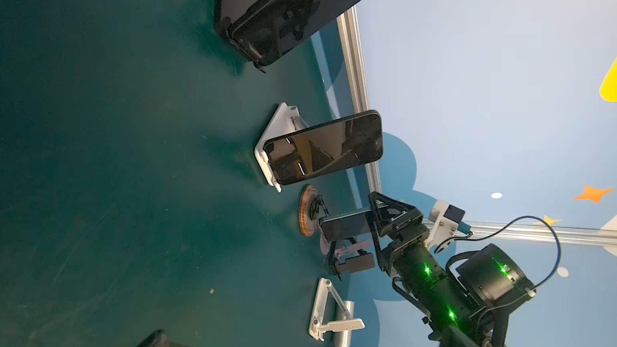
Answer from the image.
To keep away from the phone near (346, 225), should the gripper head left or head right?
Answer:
Left.
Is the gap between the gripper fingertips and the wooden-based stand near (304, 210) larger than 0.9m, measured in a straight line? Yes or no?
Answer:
No.
